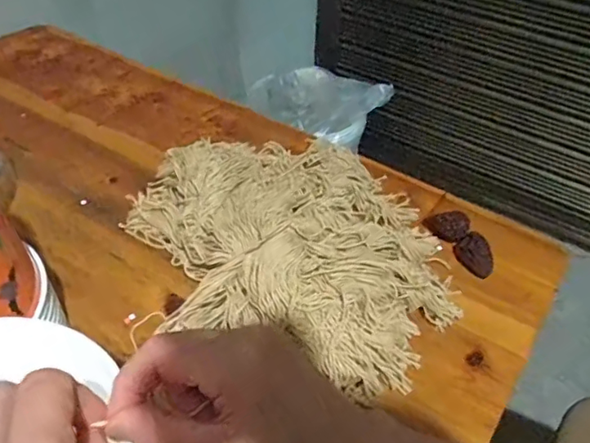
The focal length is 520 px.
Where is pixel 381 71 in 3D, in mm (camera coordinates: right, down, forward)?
(258, -446, 1560)

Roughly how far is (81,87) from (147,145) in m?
0.173

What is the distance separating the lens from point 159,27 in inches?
40.72

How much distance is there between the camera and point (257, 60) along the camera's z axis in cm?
148.6

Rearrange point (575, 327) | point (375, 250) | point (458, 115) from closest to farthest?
point (375, 250)
point (575, 327)
point (458, 115)

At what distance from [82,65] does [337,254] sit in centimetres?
52.9

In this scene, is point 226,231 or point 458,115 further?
point 458,115

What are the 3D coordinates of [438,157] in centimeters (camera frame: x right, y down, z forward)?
(45.0, -20.1, 163.0)

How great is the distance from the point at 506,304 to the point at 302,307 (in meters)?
0.197

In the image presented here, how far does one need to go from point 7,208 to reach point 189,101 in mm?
262

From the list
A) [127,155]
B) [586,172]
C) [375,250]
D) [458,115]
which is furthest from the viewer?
[458,115]

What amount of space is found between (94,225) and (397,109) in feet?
4.053

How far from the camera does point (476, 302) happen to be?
0.472 m

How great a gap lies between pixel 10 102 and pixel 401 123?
46.51 inches

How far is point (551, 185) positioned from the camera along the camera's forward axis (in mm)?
1454

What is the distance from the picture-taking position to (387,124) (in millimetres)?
1652

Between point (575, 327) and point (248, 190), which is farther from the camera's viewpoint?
point (575, 327)

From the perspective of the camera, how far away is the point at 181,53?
3.576ft

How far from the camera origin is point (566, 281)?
1268 mm

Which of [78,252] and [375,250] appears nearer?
[375,250]

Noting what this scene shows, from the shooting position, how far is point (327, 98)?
4.221ft

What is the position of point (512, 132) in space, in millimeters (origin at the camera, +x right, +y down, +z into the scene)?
(597, -243, 1417)

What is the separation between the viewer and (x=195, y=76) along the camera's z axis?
1.126 m
